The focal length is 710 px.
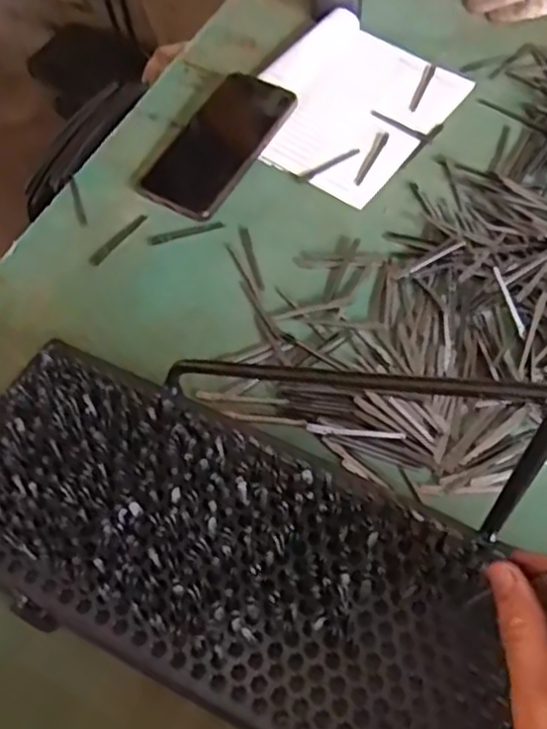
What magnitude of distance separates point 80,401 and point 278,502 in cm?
13.7

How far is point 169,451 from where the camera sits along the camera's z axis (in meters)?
0.411

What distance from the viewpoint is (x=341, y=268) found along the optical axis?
57.5cm

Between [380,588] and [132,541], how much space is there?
136 millimetres

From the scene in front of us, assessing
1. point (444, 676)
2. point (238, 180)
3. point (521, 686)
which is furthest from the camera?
point (238, 180)

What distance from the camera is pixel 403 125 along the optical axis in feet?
2.146

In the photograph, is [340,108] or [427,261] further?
[340,108]

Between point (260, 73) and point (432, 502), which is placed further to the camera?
point (260, 73)

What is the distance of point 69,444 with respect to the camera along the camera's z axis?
419 mm

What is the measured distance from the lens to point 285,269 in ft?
1.901

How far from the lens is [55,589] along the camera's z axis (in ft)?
1.274

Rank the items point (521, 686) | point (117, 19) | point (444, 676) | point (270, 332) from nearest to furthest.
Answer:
1. point (521, 686)
2. point (444, 676)
3. point (270, 332)
4. point (117, 19)

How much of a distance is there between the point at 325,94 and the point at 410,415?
346mm

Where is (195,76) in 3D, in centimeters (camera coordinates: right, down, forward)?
(-7.9, -28.9, 70.3)

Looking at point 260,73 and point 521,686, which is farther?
point 260,73

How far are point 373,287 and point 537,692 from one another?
34.4 cm

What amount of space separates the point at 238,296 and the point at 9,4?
4.481ft

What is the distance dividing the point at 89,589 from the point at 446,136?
49.6cm

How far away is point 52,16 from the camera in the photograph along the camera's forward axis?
153.6 centimetres

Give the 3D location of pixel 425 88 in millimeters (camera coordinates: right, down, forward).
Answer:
(149, -270, 678)

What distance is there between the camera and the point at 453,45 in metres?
0.709

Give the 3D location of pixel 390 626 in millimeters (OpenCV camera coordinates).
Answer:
(61, 137, 372)

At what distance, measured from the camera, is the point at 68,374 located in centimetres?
44.5
